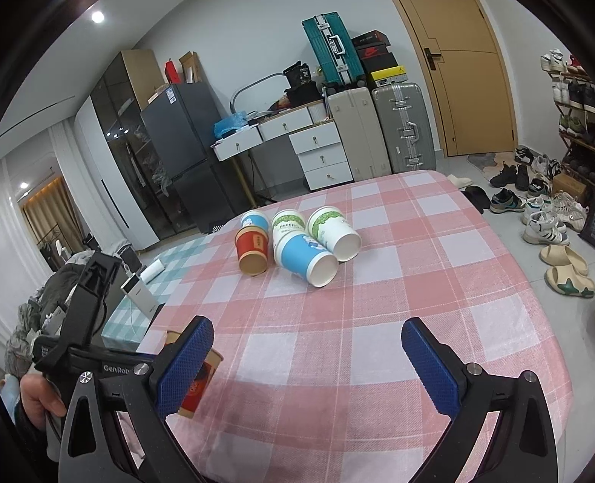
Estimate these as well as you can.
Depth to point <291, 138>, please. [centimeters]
157.9

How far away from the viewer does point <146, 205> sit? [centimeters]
233.4

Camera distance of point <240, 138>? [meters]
1.623

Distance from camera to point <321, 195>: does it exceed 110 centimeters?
no

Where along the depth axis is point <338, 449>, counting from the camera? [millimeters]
145

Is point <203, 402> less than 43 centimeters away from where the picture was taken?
yes

